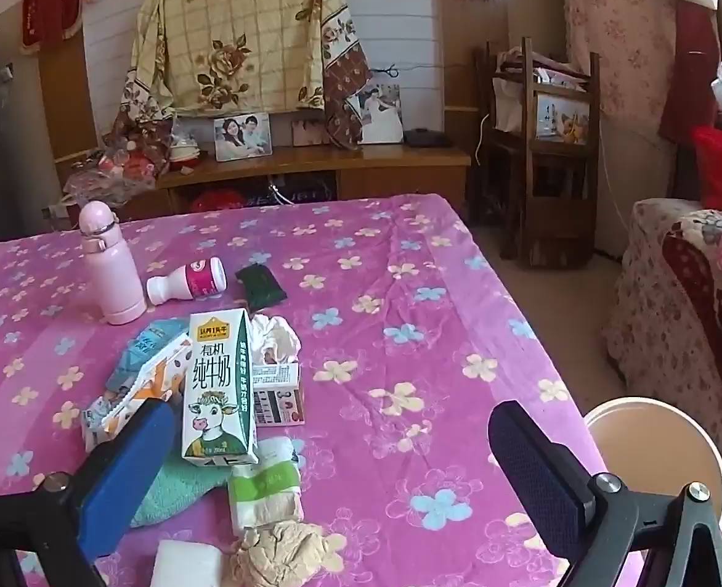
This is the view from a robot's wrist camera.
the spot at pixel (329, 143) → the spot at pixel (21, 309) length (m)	1.47
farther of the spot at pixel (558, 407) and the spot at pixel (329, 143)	spot at pixel (329, 143)
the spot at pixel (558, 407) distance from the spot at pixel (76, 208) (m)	1.99
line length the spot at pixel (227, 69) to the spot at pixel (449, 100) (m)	1.02
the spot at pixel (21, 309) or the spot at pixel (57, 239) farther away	spot at pixel (57, 239)
